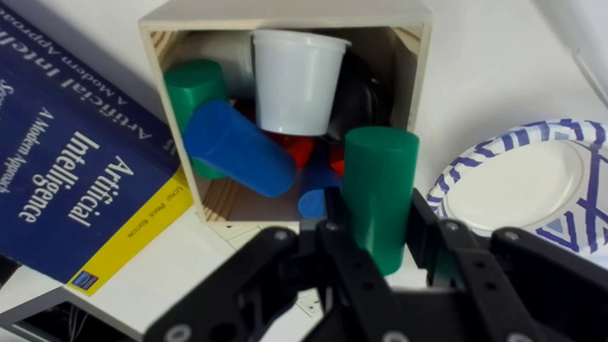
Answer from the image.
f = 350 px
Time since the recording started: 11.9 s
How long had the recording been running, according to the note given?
11.9 seconds

Which lies at a shorter distance from the camera: the spot at pixel (389,302) or the spot at pixel (87,82)? Answer in JSON.
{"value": "spot at pixel (389,302)"}

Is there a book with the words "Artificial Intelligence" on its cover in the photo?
Yes, a book with that title is on the left.

Estimate the camera's range to the green cylinder located at (378,202). (in mm) Answer in JSON.
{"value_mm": 144}

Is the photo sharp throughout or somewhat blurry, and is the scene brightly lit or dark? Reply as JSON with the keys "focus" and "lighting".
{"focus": "somewhat blurry", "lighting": "brightly lit"}

At what distance from the camera does the spot at pixel (115,243) appear, in mm? Answer in JSON.
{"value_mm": 279}

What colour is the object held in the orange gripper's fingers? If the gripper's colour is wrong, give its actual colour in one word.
Black

